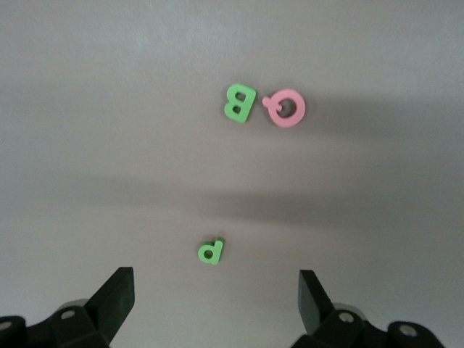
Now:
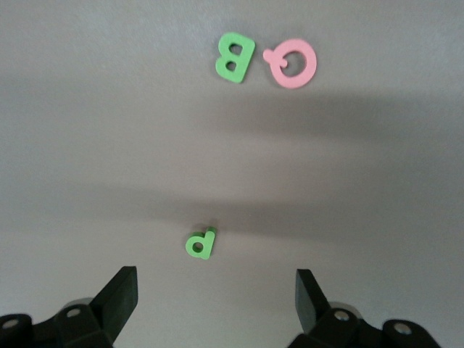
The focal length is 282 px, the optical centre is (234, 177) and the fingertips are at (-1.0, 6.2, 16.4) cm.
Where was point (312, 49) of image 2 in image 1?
[302, 97]
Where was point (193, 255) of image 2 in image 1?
[204, 261]
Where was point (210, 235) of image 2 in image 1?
[219, 244]
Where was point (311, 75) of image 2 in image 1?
[301, 116]
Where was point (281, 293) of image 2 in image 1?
[284, 295]
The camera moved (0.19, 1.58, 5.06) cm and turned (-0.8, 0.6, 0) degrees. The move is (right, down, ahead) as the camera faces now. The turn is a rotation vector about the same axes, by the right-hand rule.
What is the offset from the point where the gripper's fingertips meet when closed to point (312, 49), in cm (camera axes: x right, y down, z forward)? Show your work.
In image 1: (302, 97)
Lens distortion: small
Without the rotation = (302, 97) rotated by (0.8, -0.6, 0) degrees = (299, 93)
Parallax in y = 93 − 49 = 44 px
Pixels from centre = 93 − 177 = -84 px
Depth = (focal length × move down − pixels from centre × move ahead) ÷ parallax = (282 × 1.58 − (-84) × 5.06) ÷ 44 = (445.56 − (-425.04)) ÷ 44 = 870.6 ÷ 44 = 19.8 cm
Right of the camera = (x − centre x) × depth ÷ focal length = (312 − 234) × 19.8 ÷ 282 = 5.5 cm
Down from the camera = (y − centre y) × depth ÷ focal length = (49 − 177) × 19.8 ÷ 282 = -9.0 cm
Offset = (right, down, depth) − fingertips = (5.5, -9.0, 19.8) − (-1.0, 6.2, 16.4) = (6.5, -15.2, 3.4) cm
Between the fingers? no
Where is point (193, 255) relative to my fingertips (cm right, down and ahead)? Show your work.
In image 1: (204, 261)
Lens distortion: small
Without the rotation = (204, 261) rotated by (0.8, -0.6, 0) degrees = (201, 257)
Parallax in x = 201 − 193 = 8 px, too small to triangulate
Depth by eye ≈ 26.4 cm
Right of the camera = (x − centre x) × depth ÷ focal length = (193 − 234) × 26.4 ÷ 282 = -3.8 cm
Down from the camera = (y − centre y) × depth ÷ focal length = (255 − 177) × 26.4 ÷ 282 = 7.3 cm
Offset = (right, down, depth) − fingertips = (-3.8, 7.3, 26.4) − (-1.0, 6.2, 16.4) = (-2.8, 1.1, 10.0) cm
Between the fingers? no
